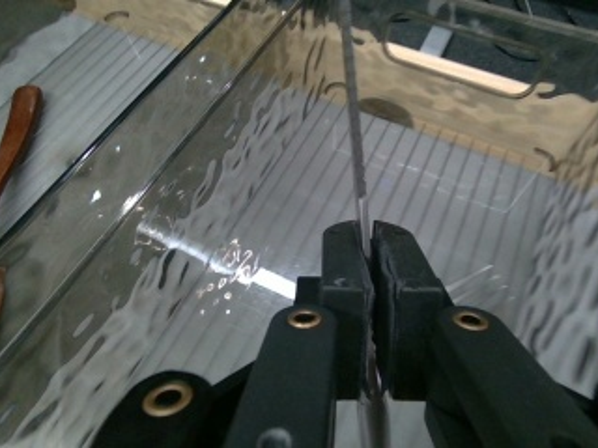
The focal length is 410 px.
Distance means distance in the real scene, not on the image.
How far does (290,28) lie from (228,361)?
15.8 cm

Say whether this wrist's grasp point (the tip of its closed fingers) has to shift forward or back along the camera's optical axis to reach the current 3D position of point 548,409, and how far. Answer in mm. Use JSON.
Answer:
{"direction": "back", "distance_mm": 62}

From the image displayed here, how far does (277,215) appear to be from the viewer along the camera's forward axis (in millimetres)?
220

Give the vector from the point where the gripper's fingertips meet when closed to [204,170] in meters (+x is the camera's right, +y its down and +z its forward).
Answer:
(-0.054, -0.029, 0.060)

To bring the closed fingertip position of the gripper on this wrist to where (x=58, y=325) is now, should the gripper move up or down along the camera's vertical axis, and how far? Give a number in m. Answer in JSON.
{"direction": "down", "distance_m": 0.025}

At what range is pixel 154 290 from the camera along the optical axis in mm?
172

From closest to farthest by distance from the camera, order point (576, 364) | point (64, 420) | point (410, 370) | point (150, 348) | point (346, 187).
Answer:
point (410, 370)
point (576, 364)
point (64, 420)
point (150, 348)
point (346, 187)

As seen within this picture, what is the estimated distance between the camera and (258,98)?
190 millimetres

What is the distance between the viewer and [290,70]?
210 mm

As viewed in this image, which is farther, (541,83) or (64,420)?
(541,83)

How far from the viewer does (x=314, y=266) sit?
205 millimetres

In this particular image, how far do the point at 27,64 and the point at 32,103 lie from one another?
0.043m

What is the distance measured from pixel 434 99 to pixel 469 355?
0.686 feet

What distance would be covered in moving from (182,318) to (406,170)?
143 mm

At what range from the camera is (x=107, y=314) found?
149 mm

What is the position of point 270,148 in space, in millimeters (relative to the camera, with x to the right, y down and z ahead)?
(-15, -41, 222)

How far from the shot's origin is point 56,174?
0.788 ft

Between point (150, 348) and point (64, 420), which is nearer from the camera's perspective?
point (64, 420)

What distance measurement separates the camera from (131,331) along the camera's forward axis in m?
0.169

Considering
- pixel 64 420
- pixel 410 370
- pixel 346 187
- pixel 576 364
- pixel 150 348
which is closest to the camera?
pixel 410 370

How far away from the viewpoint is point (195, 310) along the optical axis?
198mm

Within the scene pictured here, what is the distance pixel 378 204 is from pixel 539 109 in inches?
3.96

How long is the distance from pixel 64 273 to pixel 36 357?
0.044 m

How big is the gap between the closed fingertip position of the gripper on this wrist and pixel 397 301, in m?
0.038

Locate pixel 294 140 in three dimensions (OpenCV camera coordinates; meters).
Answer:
(-0.002, -0.050, 0.245)

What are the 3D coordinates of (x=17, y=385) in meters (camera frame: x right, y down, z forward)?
(-0.082, 0.047, 0.123)

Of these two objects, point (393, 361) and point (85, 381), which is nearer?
point (393, 361)
